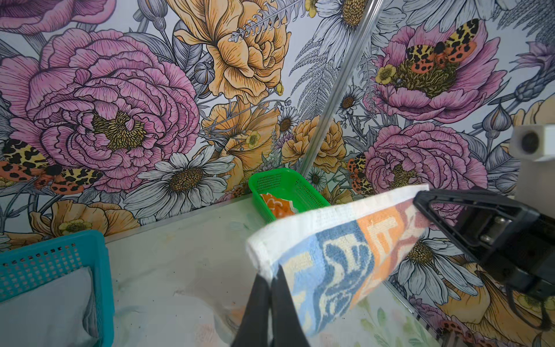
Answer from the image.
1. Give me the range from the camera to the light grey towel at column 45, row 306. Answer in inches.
15.1 inches
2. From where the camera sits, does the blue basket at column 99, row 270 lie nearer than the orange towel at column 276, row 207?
Yes
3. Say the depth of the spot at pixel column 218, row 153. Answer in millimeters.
642 millimeters
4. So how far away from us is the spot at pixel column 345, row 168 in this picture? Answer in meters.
0.830 meters
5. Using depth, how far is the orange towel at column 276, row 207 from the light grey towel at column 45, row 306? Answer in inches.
22.6 inches
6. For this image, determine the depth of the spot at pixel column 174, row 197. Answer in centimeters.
63.9 centimeters
